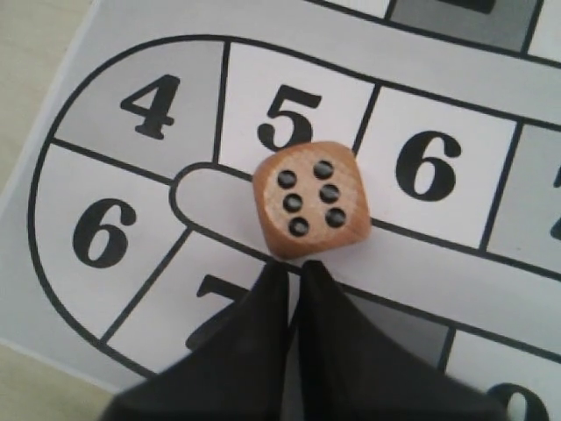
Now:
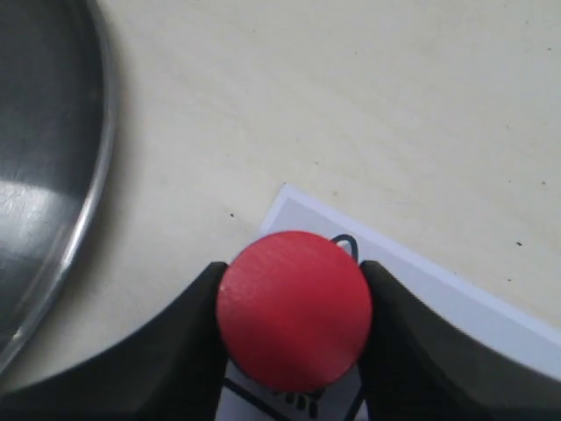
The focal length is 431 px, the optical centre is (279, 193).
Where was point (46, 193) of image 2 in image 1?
out of view
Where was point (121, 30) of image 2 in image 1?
out of view
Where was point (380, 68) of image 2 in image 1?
out of view
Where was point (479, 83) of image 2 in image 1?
out of view
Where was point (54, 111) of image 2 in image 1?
out of view
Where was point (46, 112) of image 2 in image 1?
out of view
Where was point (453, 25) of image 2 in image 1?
out of view
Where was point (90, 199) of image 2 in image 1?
out of view
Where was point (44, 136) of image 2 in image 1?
out of view
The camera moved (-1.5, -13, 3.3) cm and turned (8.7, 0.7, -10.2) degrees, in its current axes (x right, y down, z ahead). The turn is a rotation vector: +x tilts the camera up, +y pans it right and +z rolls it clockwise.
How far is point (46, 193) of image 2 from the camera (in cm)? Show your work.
In image 1: out of view, so can't triangulate
Estimated depth ≈ 15.6 cm
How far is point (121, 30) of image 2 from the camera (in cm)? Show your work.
In image 1: out of view, so can't triangulate
Estimated depth ≈ 18.4 cm
